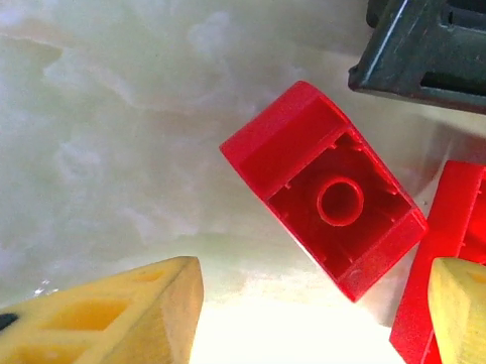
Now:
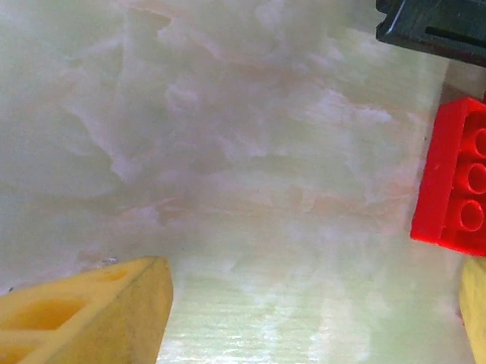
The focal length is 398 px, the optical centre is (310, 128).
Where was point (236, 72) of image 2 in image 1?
[156, 122]
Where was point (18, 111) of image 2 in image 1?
out of view
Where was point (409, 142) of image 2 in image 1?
hidden
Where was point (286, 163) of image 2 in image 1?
[224, 243]
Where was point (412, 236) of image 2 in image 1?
[391, 338]
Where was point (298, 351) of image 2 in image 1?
out of view
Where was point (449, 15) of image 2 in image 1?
[460, 59]
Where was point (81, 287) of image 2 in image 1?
on the gripper
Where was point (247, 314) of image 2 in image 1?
out of view
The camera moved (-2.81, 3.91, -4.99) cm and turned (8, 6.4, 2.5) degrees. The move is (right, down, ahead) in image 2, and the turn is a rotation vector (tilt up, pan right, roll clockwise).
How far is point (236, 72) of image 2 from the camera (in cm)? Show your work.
In image 1: (156, 122)
Lens distortion: small
With the camera's turn undone = (156, 122) rotated by (-8, -6.4, -2.5) degrees = (102, 187)
Disparity in x = 102 - 236 = -134 px
Pixels from centre = 102 - 310 = -208 px
Depth = (focal length * move right - pixels from centre * move ahead) / disparity = (398 * (-2.81) - (-208) * (-4.99)) / (-134) = (-1118.38 - 1037.92) / (-134) = -2156.3 / (-134) = 16.1 cm
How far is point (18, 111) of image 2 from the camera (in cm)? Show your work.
In image 1: out of view, so can't triangulate
Depth ~ 13.2 cm
